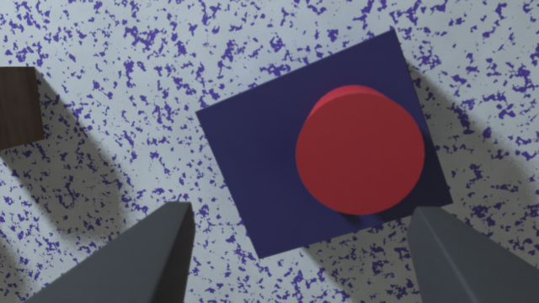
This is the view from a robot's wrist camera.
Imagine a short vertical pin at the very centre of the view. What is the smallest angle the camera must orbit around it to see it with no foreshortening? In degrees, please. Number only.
73

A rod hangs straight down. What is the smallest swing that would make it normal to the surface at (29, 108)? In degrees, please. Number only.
90

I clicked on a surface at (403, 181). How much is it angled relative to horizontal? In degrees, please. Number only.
0

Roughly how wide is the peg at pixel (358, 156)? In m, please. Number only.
0.047

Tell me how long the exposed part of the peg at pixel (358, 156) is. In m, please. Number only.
0.054

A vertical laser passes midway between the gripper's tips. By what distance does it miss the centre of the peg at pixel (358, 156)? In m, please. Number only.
0.024

